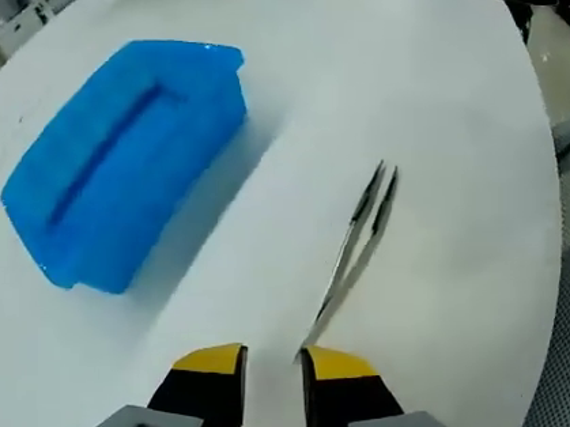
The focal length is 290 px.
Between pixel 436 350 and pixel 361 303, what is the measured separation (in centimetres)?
5.0

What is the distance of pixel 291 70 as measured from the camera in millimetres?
215

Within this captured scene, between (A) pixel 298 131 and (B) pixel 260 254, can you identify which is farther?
(A) pixel 298 131

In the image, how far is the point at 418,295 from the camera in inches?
5.39

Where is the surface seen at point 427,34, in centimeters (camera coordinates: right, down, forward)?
(15.3, -18.8, 23.3)

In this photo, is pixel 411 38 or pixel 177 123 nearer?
pixel 177 123

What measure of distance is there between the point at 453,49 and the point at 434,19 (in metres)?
0.068

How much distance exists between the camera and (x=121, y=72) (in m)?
0.184

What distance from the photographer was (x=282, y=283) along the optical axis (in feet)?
0.482

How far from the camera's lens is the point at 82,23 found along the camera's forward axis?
1.211ft

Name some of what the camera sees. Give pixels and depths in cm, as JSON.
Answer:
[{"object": "container", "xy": [119, 159], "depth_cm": 18.8}]

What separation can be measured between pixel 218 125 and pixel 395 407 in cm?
17.1

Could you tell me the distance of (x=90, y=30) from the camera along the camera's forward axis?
0.336 metres

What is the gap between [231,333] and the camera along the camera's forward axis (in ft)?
0.451

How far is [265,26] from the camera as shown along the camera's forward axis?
0.251 metres

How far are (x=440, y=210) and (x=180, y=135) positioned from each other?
0.155m

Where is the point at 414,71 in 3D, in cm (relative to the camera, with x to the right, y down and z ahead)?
(11.2, -12.1, 20.7)

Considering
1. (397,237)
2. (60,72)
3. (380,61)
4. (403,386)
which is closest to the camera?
(403,386)
